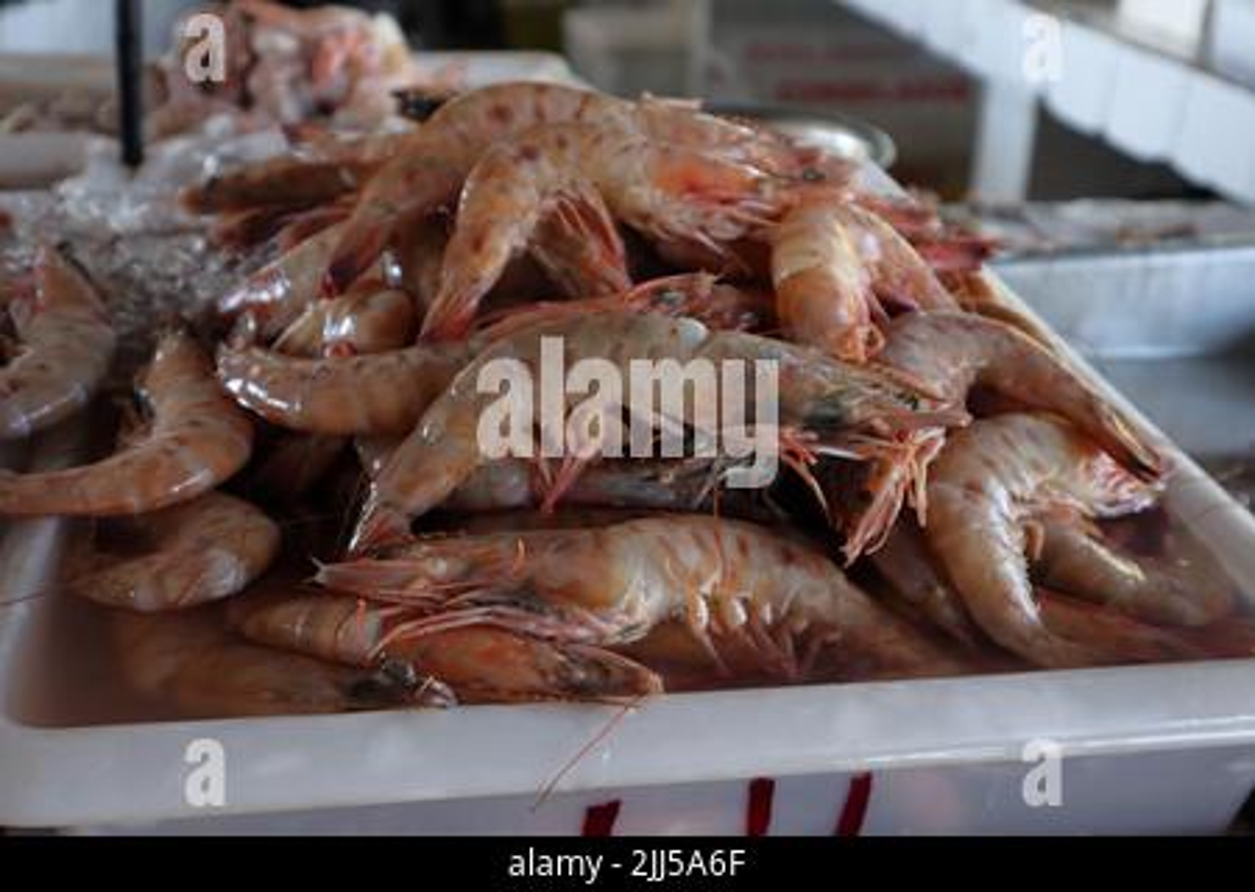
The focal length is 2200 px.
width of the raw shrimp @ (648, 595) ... 1.2 inches.
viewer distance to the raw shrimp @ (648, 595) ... 21.6 inches.
